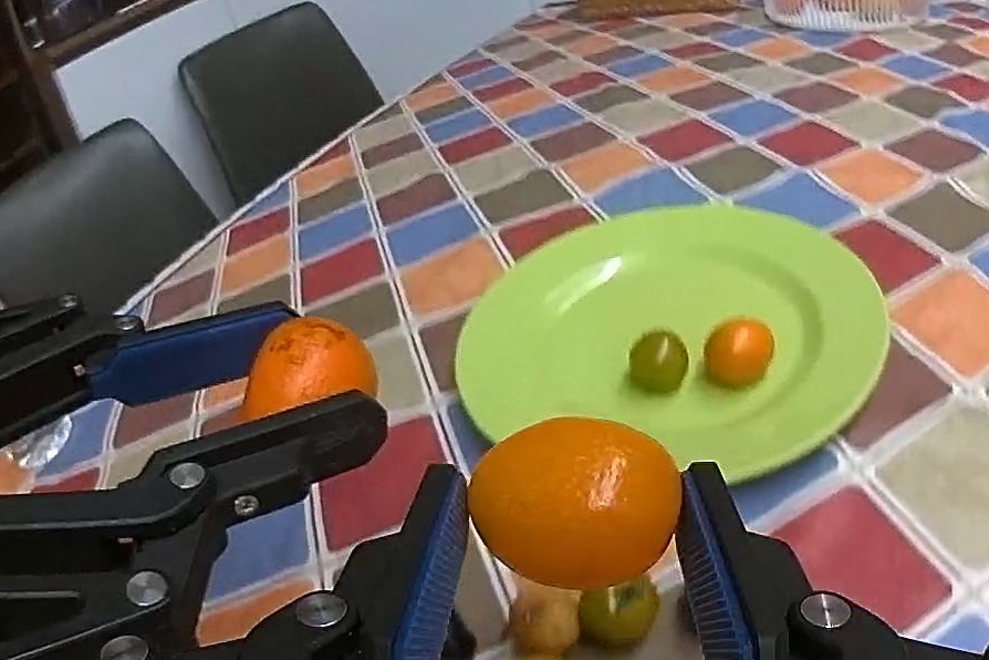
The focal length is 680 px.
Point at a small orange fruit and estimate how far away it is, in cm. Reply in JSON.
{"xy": [739, 351], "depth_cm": 29.9}
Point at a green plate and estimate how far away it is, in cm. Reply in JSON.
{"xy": [562, 331], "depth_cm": 36.9}
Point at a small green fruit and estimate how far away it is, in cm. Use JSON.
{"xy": [658, 359], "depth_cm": 31.0}
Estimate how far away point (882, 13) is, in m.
0.763
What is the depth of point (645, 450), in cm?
11.2
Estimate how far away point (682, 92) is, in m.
0.657
